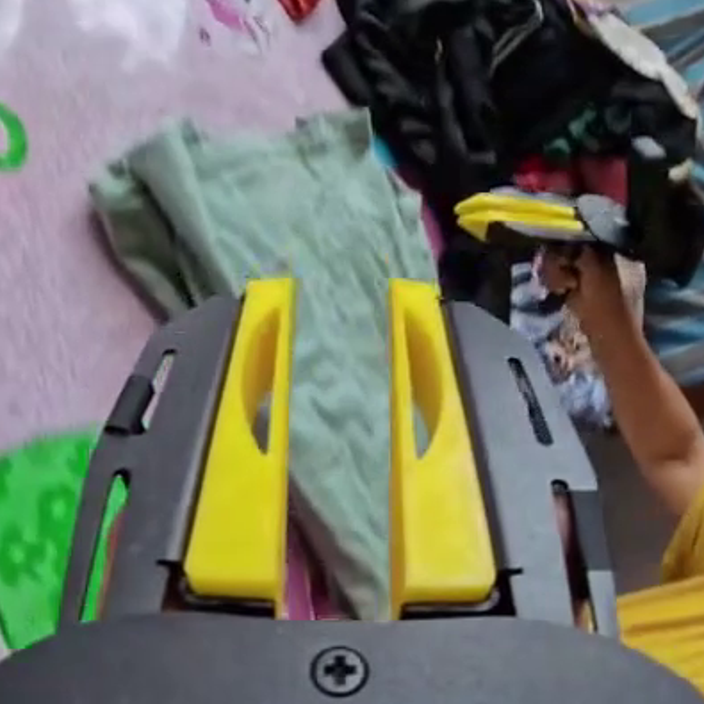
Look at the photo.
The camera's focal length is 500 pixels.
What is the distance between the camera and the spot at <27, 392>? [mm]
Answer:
211 millimetres
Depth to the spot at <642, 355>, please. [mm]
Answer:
472 millimetres
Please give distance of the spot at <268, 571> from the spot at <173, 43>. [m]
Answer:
0.405 metres
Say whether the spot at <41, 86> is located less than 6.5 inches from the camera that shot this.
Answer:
no
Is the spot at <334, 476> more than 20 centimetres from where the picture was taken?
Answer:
yes
